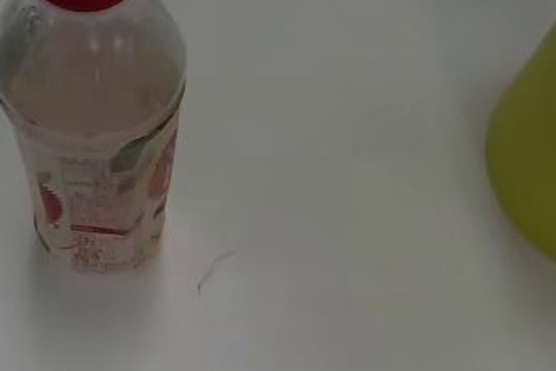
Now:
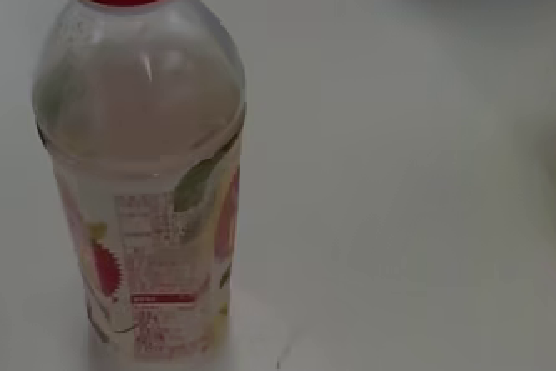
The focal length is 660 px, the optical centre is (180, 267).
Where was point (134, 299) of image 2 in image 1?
[74, 227]
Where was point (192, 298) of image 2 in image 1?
[126, 231]
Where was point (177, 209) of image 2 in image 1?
[114, 171]
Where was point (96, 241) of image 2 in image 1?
[41, 184]
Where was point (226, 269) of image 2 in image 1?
[160, 204]
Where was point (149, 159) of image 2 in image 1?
[91, 133]
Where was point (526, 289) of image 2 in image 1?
[428, 241]
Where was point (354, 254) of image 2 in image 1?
[284, 190]
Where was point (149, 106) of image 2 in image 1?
[94, 91]
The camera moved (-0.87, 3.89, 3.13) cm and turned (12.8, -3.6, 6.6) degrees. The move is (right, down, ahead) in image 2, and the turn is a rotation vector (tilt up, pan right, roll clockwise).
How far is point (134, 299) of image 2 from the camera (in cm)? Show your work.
Same point in image 1: (74, 227)
Lens distortion: small
Corrected for the turn = (74, 227) rotated by (-12.8, 3.6, -6.6) degrees = (120, 385)
Shift in y = 385 - 299 = 86 px
Pixels from centre = 385 - 267 = 118 px
Depth = (focal length * move down - pixels from centre * move ahead) / shift = (660 * 3.89 - 118 * 3.13) / 86 = (2567.4 - 369.34) / 86 = 2198.06 / 86 = 25.6 cm
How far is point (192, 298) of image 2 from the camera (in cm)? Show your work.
Same point in image 1: (126, 231)
Lens distortion: small
Corrected for the turn = (126, 231) rotated by (-12.8, 3.6, -6.6) degrees = (172, 383)
Shift in y = 383 - 298 = 85 px
Pixels from centre = 383 - 267 = 116 px
Depth = (focal length * move down - pixels from centre * move ahead) / shift = (660 * 3.89 - 116 * 3.13) / 85 = (2567.4 - 363.08) / 85 = 2204.32 / 85 = 25.9 cm
